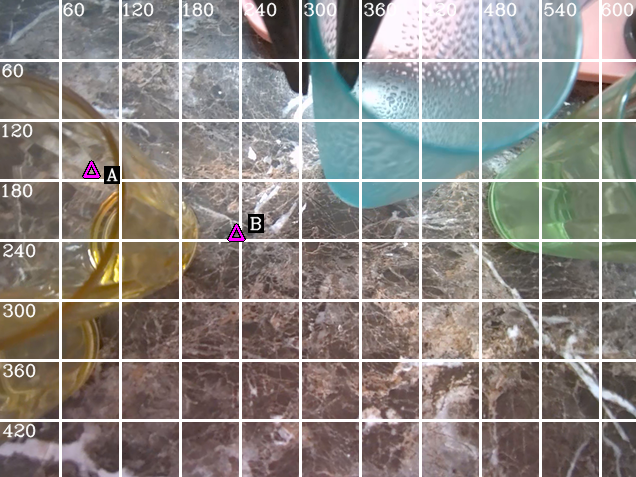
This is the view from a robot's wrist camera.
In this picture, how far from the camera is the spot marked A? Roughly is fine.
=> 178 mm.
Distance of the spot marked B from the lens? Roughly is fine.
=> 177 mm.
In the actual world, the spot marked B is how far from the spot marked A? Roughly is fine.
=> 102 mm.
